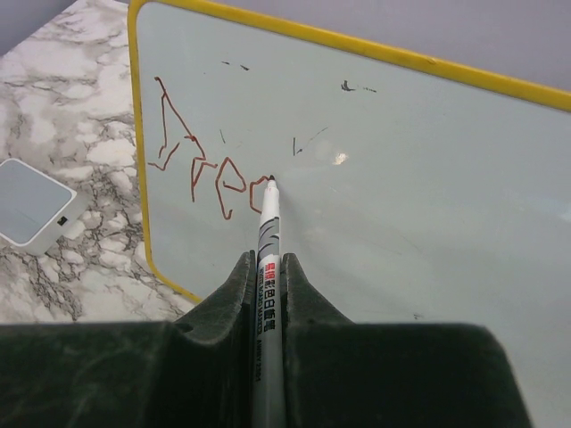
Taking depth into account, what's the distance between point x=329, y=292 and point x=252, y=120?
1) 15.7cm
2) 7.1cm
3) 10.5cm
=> 3
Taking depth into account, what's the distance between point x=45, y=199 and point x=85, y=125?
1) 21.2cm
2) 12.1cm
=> 2
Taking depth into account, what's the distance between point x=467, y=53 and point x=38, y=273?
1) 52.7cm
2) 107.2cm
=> 1
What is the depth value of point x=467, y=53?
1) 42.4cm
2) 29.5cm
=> 1
